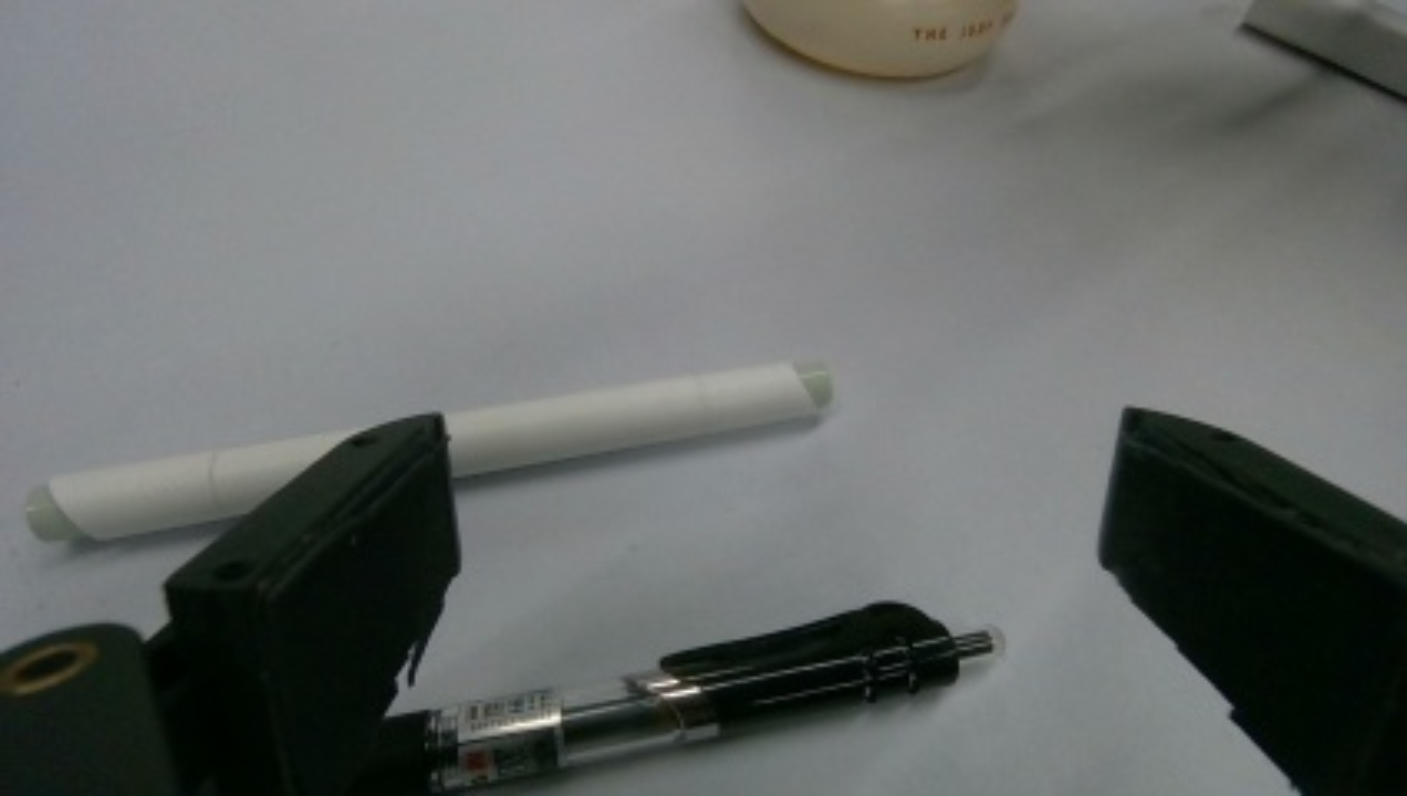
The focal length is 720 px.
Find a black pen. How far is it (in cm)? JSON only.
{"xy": [877, 651], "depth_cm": 12.5}
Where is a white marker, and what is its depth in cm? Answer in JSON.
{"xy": [204, 489], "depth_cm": 12.7}
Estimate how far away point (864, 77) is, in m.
0.251
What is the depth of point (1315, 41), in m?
0.292
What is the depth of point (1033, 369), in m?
0.178
